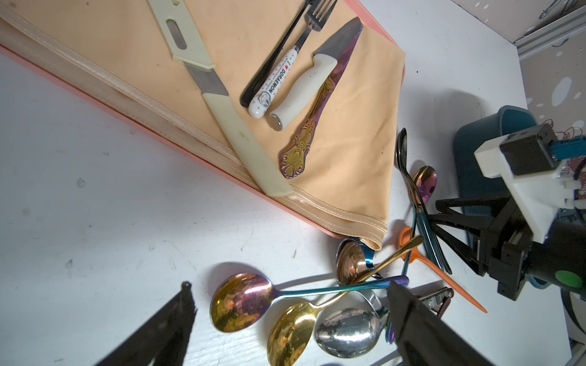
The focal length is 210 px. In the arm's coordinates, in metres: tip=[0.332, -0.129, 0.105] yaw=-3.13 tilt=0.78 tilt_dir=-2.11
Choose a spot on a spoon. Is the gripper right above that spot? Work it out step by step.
Spoon: at (290, 336)
Going straight down, the gripper lands at: (242, 260)
Error right in the picture ~ 0.038 m
Error up in the picture ~ -0.057 m
Picture right, in the arm's axes = (cos(yaw), sin(yaw)) = (cos(-3.13), sin(-3.13)) = (-1.000, -0.012)
Picture up, in the arm's axes = (-sin(yaw), cos(yaw)) = (0.012, -1.000)
Move = error right * picture right + error up * picture up = 0.038 * (-1.000, -0.012) + (-0.057) * (0.012, -1.000) = (-0.039, 0.057) m
Goal = tip + move = (0.332, -0.129) + (-0.039, 0.057) = (0.293, -0.072) m
Length of the move = sqrt((-0.039)**2 + 0.057**2) = 0.069 m
Lined up (within 0.02 m)? 0.069 >= 0.02, so no
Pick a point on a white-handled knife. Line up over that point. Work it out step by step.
White-handled knife: at (178, 27)
Going straight down, the gripper lands at: (242, 260)
Error right in the picture ~ -0.062 m
Error up in the picture ~ 0.177 m
Picture right, in the arm's axes = (cos(yaw), sin(yaw)) = (cos(-3.13), sin(-3.13)) = (-1.000, -0.012)
Picture up, in the arm's axes = (-sin(yaw), cos(yaw)) = (0.012, -1.000)
Move = error right * picture right + error up * picture up = -0.062 * (-1.000, -0.012) + 0.177 * (0.012, -1.000) = (0.064, -0.176) m
Goal = tip + move = (0.332, -0.129) + (0.064, -0.176) = (0.396, -0.305) m
Length of the move = sqrt(0.064**2 + (-0.176)**2) = 0.187 m
Lined up to begin with (within 0.02 m)? 0.187 >= 0.02, so no
